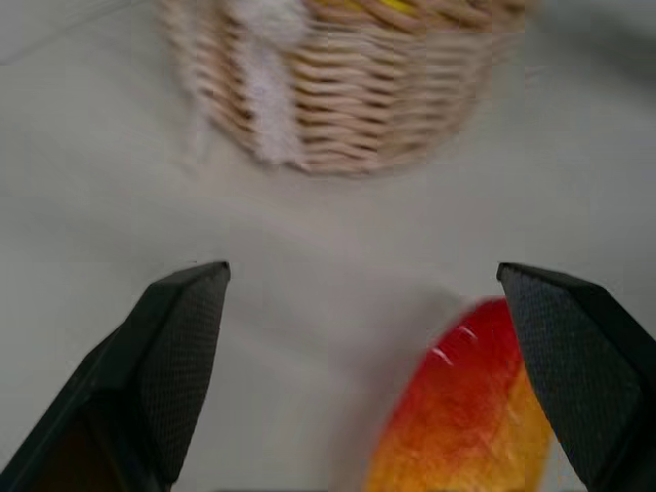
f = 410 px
### How far are point 598,411 and point 330,196 from each other? (Unit: inches)
roughly 6.5 inches

### Could you figure out which of point 598,411 and point 222,295 is farther away?
point 222,295

### How far off is point 196,52 from whoever took this picture? (Unit: inches)
roughly 7.3 inches

### In three-dimensional space, how far apart are point 579,386 and point 196,52? (Unit: inches)
roughly 7.6 inches

### Work out how far point 579,386 is from the camera's viewpoint. (Unit: inches)
roughly 2.8 inches

### Can you see whether point 330,196 or point 465,43 is farther from the camera?
point 330,196

### Point 373,32 from point 222,295, distance? (Unit: inches)
roughly 4.6 inches

